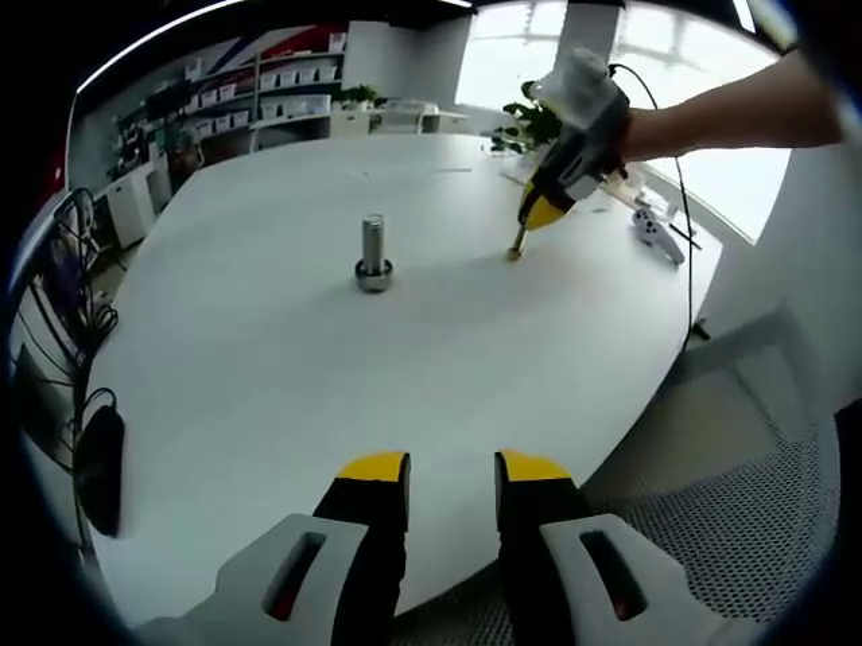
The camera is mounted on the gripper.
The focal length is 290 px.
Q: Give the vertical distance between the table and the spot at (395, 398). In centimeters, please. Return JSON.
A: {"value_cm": 0.0}
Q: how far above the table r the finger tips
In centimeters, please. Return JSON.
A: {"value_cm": 4.7}
